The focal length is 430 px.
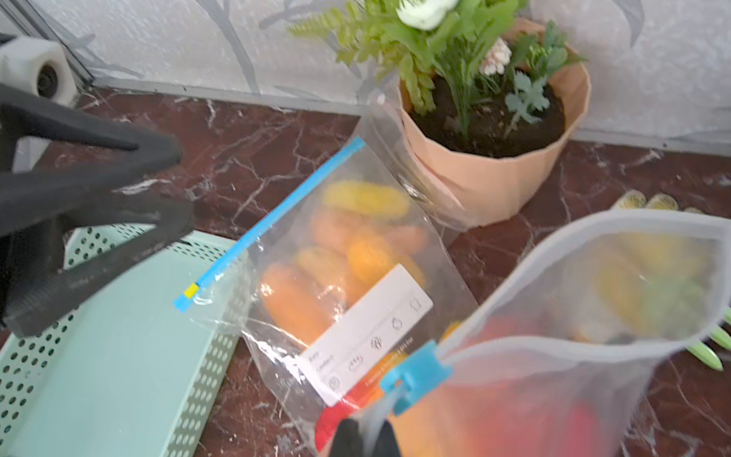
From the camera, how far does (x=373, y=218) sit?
51.9 cm

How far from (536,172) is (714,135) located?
1.130 feet

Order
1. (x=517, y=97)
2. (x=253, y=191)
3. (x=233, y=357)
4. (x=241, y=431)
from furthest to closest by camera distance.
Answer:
1. (x=253, y=191)
2. (x=233, y=357)
3. (x=241, y=431)
4. (x=517, y=97)

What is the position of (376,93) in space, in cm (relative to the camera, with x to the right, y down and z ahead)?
(1.7, -21.2, 70.1)

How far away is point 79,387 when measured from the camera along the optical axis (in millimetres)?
570

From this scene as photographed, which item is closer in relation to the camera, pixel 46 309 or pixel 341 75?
pixel 46 309

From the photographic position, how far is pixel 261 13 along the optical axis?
61.7 centimetres

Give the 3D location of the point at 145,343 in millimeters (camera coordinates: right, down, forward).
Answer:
(-294, 140, 583)

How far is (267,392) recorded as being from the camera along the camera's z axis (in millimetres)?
540

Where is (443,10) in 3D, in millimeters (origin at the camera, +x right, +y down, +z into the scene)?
(64, -169, 344)

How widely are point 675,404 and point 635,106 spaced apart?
1.167 feet

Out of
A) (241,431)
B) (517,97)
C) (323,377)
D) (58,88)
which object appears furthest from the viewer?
(241,431)

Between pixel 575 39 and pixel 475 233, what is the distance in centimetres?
26.2

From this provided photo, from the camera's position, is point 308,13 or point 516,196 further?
point 308,13

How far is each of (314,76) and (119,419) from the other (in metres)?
0.529

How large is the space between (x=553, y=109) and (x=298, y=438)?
45.4cm

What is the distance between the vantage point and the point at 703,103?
56.2 centimetres

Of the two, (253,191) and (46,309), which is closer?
(46,309)

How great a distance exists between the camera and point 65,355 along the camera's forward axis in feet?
1.933

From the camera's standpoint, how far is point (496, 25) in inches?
14.57

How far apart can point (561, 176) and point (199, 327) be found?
532 millimetres

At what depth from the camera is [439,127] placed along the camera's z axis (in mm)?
519

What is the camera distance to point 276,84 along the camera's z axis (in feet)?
2.431
